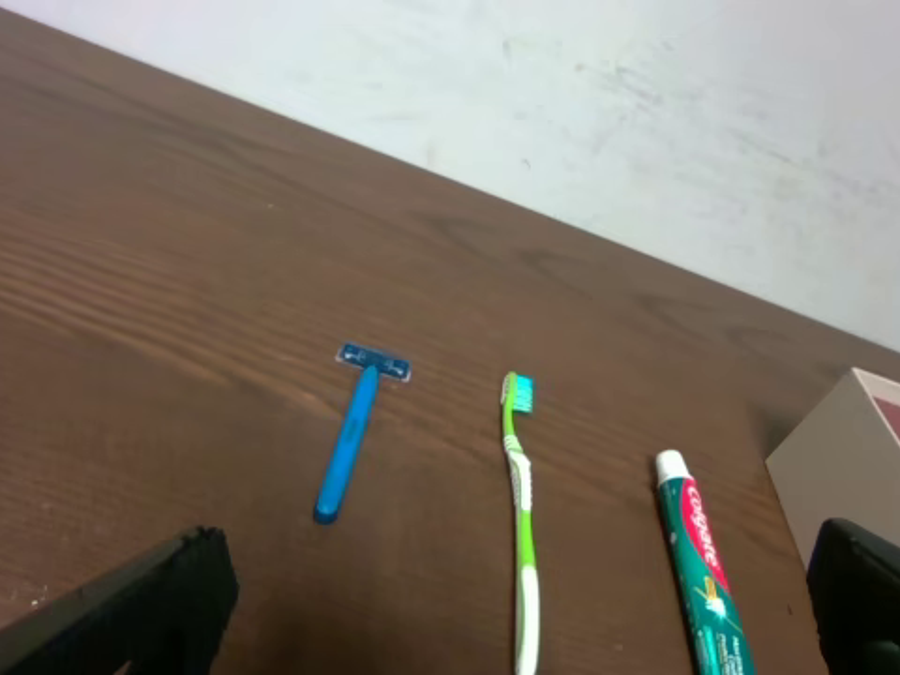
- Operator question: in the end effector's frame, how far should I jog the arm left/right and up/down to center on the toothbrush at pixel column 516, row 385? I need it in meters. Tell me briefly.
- Move 0.006 meters right and 0.120 meters down.
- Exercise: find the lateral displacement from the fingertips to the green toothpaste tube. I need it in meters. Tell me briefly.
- It comes to 0.098 meters right.
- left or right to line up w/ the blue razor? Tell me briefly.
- My answer: left.
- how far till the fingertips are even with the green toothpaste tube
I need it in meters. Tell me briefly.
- Roughly 0.134 meters ahead of the tips.
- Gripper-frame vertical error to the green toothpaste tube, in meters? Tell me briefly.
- Go 0.173 meters down.
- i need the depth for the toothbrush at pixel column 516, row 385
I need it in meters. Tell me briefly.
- Roughly 0.377 meters.
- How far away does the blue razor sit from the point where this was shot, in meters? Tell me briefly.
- The camera is 0.358 meters from the blue razor.
